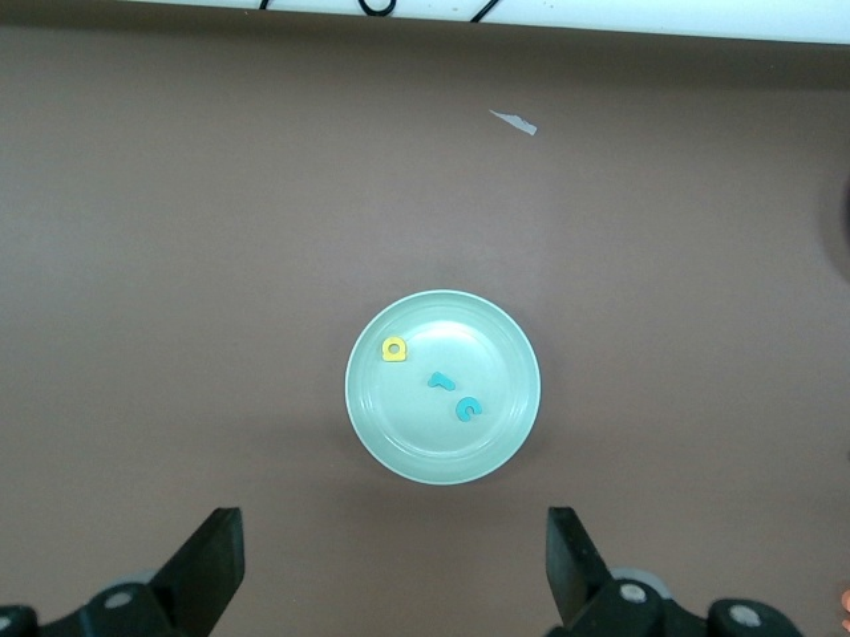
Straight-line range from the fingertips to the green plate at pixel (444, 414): 37.7 centimetres.
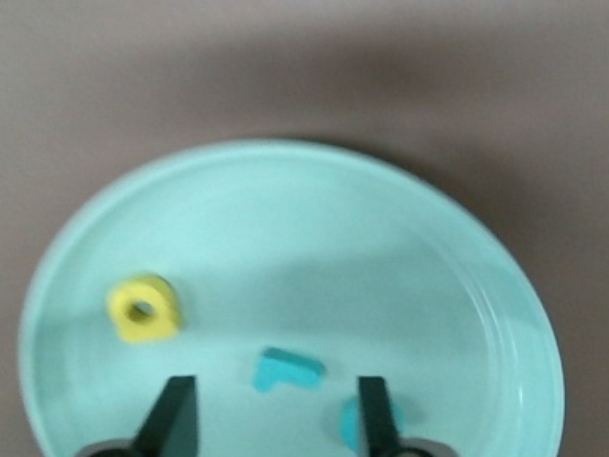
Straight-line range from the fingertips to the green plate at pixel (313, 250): 7.0 centimetres.
